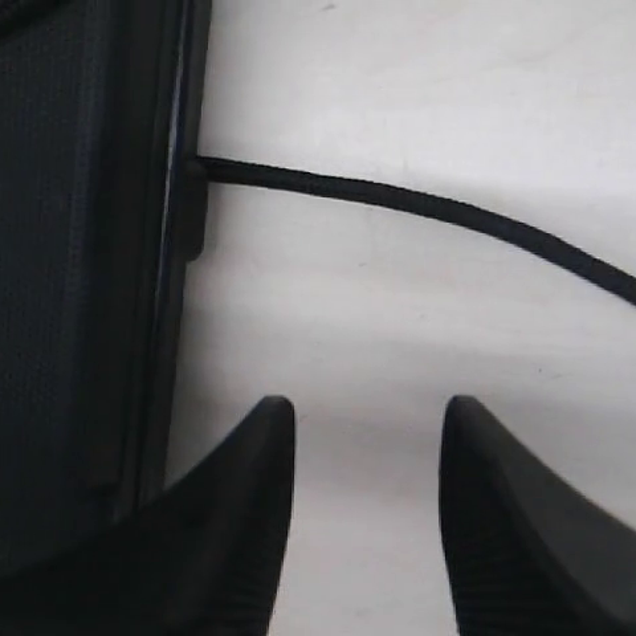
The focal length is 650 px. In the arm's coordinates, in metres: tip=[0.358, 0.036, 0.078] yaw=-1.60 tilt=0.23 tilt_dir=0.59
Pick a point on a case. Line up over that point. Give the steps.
Case: pixel (49, 264)
Spot straight below the gripper: (387, 357)
Offset right in the image ≈ -0.077 m
Offset up in the image ≈ 0.032 m
Image right, in the arm's axes = (cos(yaw), sin(yaw)) = (cos(-1.60), sin(-1.60)) = (-0.029, -1.000)
Image up, in the arm's axes = (-sin(yaw), cos(yaw)) = (1.000, -0.029)
Move = offset right * image right + offset up * image up = -0.077 * (-0.029, -1.000) + 0.032 * (1.000, -0.029) = (0.034, 0.076) m
Goal = tip + move = (0.358, 0.036) + (0.034, 0.076) = (0.392, 0.112) m
Distance to move = sqrt(0.034^2 + 0.076^2) = 0.083 m
Already lined up (within 0.02 m)? 0.083 >= 0.02, so no
